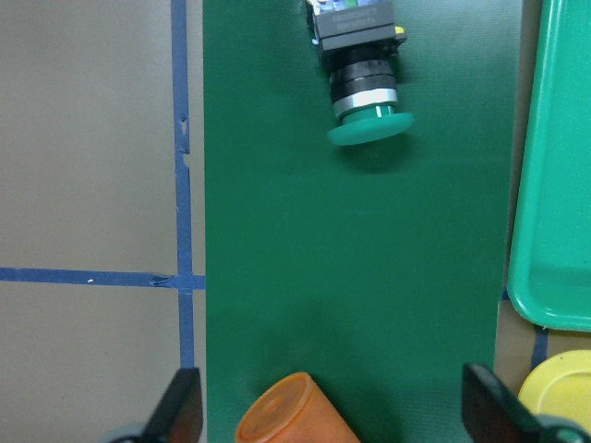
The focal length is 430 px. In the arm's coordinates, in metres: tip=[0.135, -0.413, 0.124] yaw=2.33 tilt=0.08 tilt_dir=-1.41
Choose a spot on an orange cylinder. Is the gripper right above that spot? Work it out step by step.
Orange cylinder: pixel (294, 413)
Where the gripper would land: (328, 326)
Offset right in the image ≈ -0.016 m
Offset up in the image ≈ -0.030 m
Image right, in the arm's axes = (cos(yaw), sin(yaw)) = (cos(2.33), sin(2.33)) = (-0.688, 0.725)
Image up, in the arm's axes = (-sin(yaw), cos(yaw)) = (-0.725, -0.688)
Move = offset right × image right + offset up × image up = -0.016 × (-0.688, 0.725) + (-0.030) × (-0.725, -0.688) = (0.033, 0.009) m
Target = tip + move = (0.135, -0.413) + (0.033, 0.009) = (0.168, -0.404) m
Distance to move = √(0.033² + 0.009²) = 0.034 m
Lined up (within 0.02 m)? 0.034 ≥ 0.02, so no
